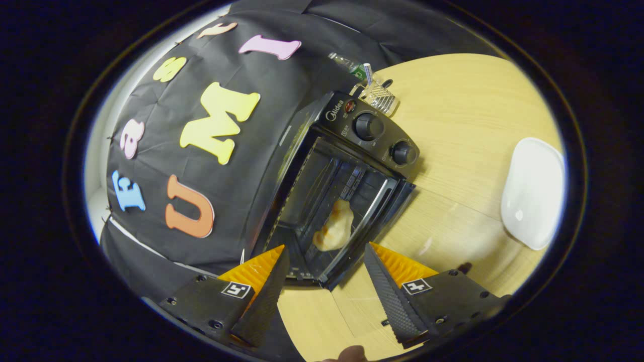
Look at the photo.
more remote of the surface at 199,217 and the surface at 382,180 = surface at 199,217
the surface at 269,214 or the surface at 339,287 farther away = surface at 339,287
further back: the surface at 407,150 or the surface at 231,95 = surface at 231,95
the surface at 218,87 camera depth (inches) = 19.3
